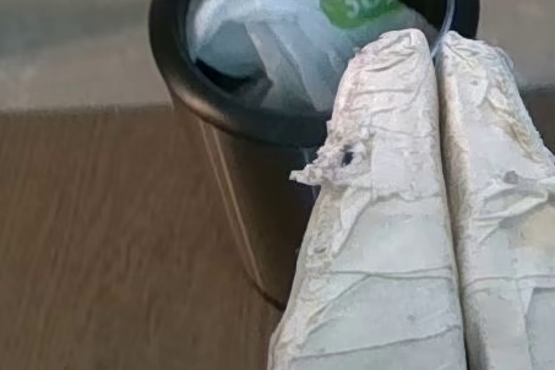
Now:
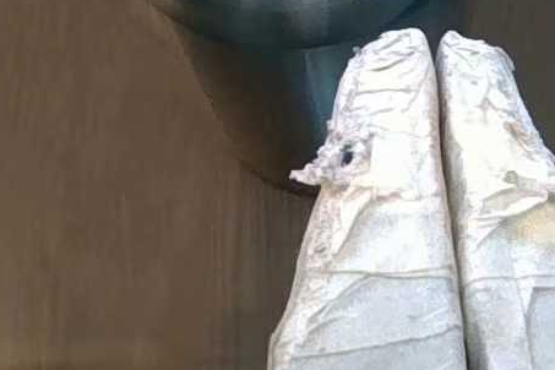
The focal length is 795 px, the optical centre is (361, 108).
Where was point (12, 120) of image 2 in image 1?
[52, 261]
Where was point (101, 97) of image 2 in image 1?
[135, 238]
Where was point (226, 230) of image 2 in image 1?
[249, 361]
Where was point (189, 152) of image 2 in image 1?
[215, 287]
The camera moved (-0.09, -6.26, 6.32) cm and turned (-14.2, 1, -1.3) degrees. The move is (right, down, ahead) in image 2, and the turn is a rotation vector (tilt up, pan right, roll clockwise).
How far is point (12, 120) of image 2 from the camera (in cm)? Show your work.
In image 1: (52, 261)
Lens distortion: small
Corrected for the turn = (52, 261) rotated by (14.2, -1, 1.3) degrees = (40, 55)
Disparity in y = 55 - 120 = -65 px
Pixels from centre = 55 - 108 = -53 px
Depth = (focal length * move down - pixels from centre * move ahead) / disparity = (795 * (-6.26) - (-53) * 6.32) / (-65) = (-4976.7 - (-334.96)) / (-65) = -4641.74 / (-65) = 71.4 cm
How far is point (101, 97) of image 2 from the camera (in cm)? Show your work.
In image 1: (135, 238)
Lens distortion: small
Corrected for the turn = (135, 238) rotated by (14.2, -1, 1.3) degrees = (121, 35)
Disparity in y = 35 - 97 = -62 px
Pixels from centre = 35 - 108 = -73 px
Depth = (focal length * move down - pixels from centre * move ahead) / disparity = (795 * (-6.26) - (-73) * 6.32) / (-62) = (-4976.7 - (-461.36)) / (-62) = -4515.34 / (-62) = 72.8 cm
